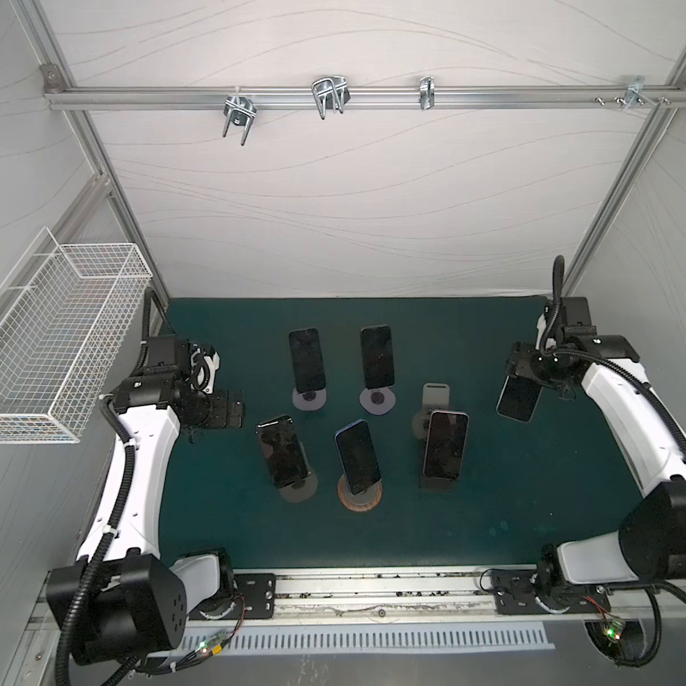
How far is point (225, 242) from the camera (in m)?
1.130
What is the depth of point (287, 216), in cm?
106.8
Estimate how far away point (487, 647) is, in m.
0.711
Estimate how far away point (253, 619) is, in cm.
72.5
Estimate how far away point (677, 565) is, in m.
0.435
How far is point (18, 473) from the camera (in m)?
0.712
